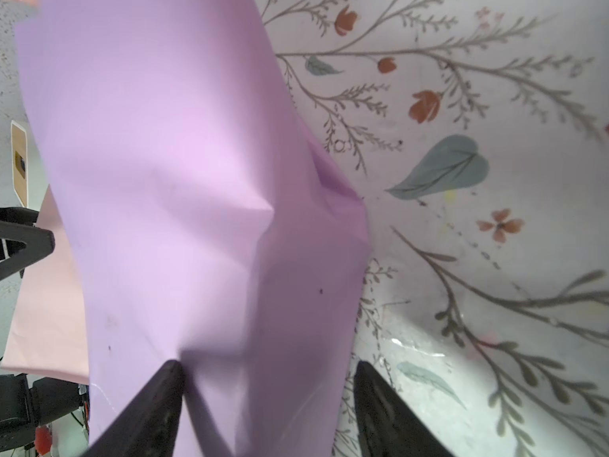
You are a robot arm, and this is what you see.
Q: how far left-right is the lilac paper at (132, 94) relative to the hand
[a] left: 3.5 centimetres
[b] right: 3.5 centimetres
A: [a] left: 3.5 centimetres
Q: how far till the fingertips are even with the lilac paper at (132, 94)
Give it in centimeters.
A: 1.7 centimetres
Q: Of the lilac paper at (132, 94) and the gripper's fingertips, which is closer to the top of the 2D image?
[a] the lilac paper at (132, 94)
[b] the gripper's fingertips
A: [a] the lilac paper at (132, 94)
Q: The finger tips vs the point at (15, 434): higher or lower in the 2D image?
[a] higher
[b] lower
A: [a] higher
